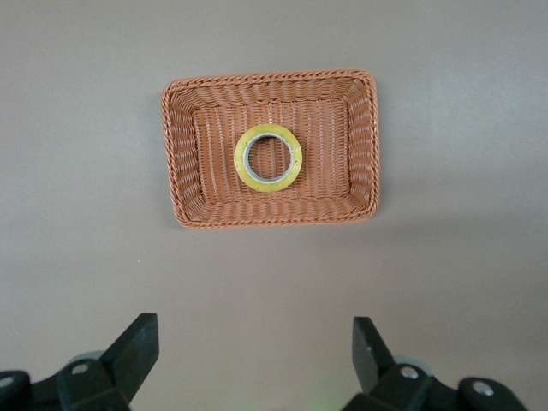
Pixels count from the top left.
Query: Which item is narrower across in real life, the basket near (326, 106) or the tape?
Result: tape
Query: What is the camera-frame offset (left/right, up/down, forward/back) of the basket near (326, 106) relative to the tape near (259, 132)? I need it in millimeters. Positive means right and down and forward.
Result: 114, -54, 39
